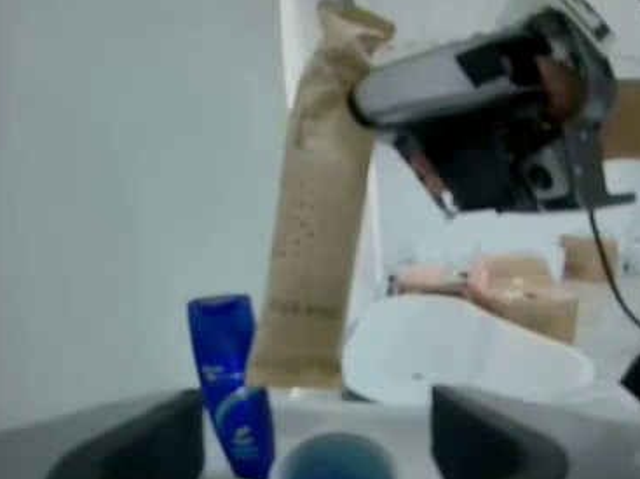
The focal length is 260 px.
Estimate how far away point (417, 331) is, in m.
1.229
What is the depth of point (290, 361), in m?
0.127
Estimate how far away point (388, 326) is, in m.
1.268
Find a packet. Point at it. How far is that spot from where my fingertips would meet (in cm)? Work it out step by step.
Where the fingertips would meet: at (335, 378), depth ≈ 11.0 cm
Packet: at (300, 331), depth ≈ 12.7 cm
Forward = object depth − fingertip depth = 12.7 − 11.0 = 1.7 cm
Right of the fingertips ≈ -1.6 cm
Down from the fingertips ≈ -1.7 cm
Total distance = √(forward² + right² + down²) = √(1.7² + (-1.6)² + (-1.7)²) = 2.9 cm
